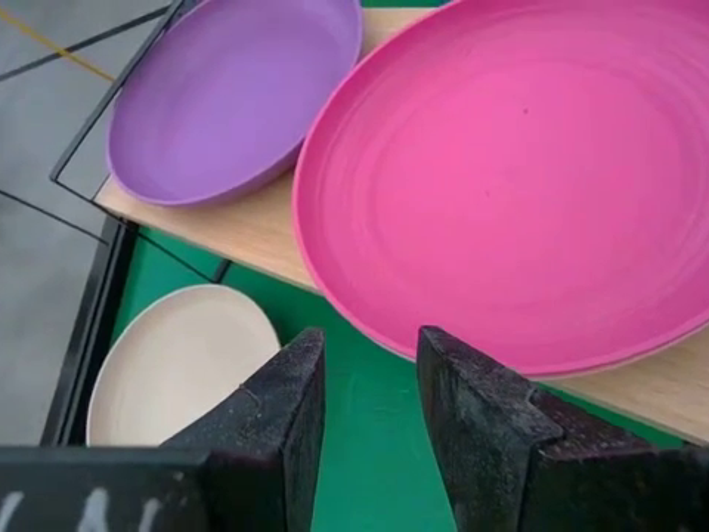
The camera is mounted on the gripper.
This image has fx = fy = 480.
(1) Distance from the jaw tips to the purple plate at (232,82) along the approach axis?
[a] 14.5 centimeters
[b] 54.0 centimeters
[c] 104.2 centimeters
[d] 28.0 centimeters
Solution: d
(2) Which side would I find the purple plate on relative to my fingers, left or right?
[a] right
[b] left
Solution: b
(3) Is moving up or moving down in the wrist cam view what aims the gripper at the purple plate?
[a] up
[b] down
Solution: a
